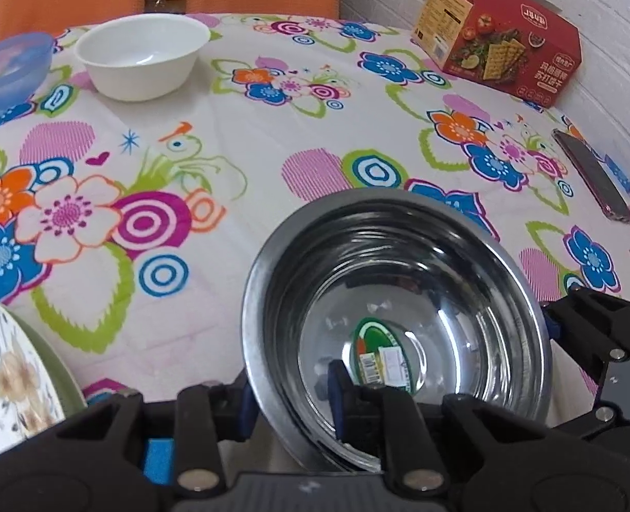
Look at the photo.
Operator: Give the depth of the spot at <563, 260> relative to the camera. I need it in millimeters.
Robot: 292 mm
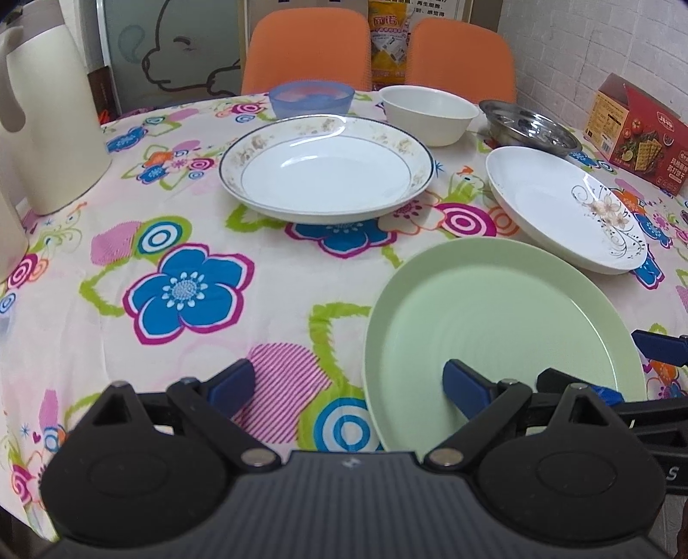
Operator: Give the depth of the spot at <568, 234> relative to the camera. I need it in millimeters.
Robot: 245 mm
